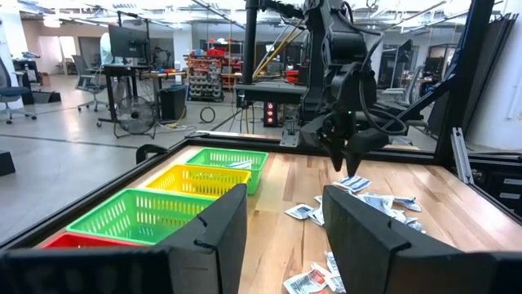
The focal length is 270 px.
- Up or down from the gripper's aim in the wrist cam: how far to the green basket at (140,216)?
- You need 17.9cm down.
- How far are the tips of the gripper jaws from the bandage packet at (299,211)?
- Looks like 37.2cm.
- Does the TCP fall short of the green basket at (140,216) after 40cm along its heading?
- no
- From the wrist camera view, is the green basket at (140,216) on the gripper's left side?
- yes
